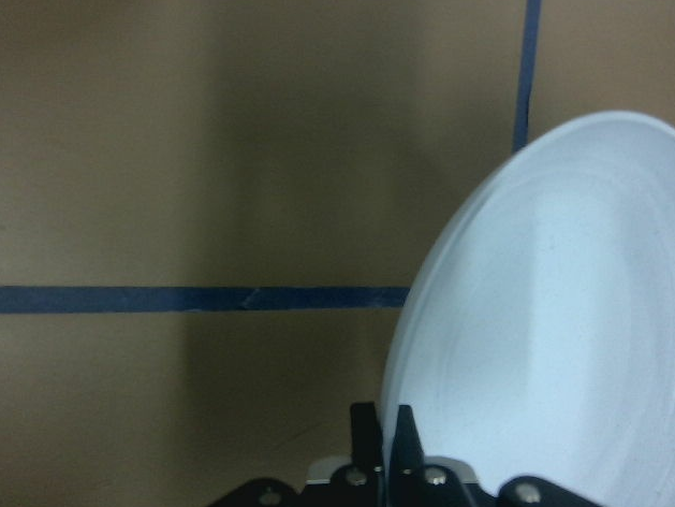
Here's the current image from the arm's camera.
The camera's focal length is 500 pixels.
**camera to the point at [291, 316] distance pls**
21.9 cm

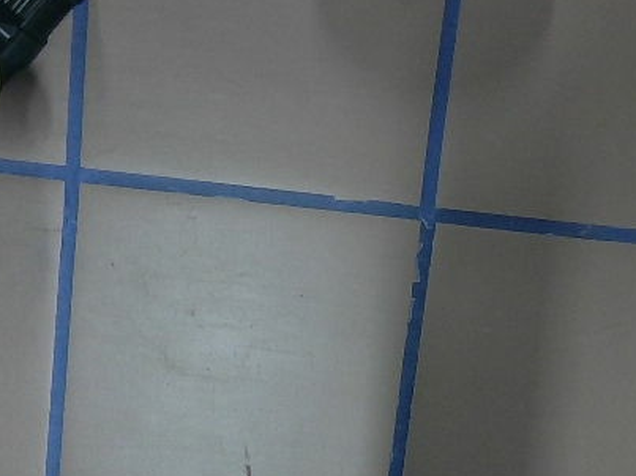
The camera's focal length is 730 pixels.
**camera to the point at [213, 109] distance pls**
49.1 cm

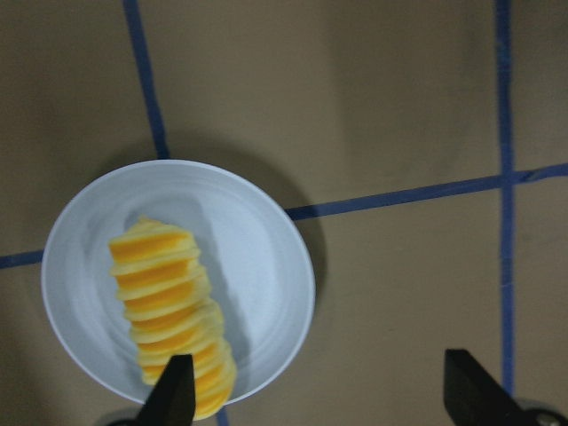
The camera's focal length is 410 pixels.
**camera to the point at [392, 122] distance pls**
29.2 cm

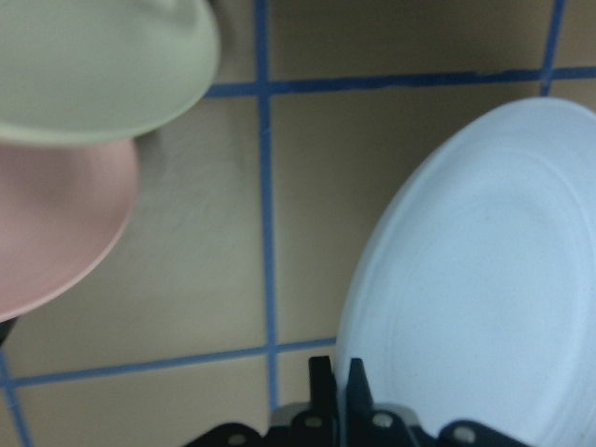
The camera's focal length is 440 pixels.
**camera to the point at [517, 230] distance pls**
21.6 cm

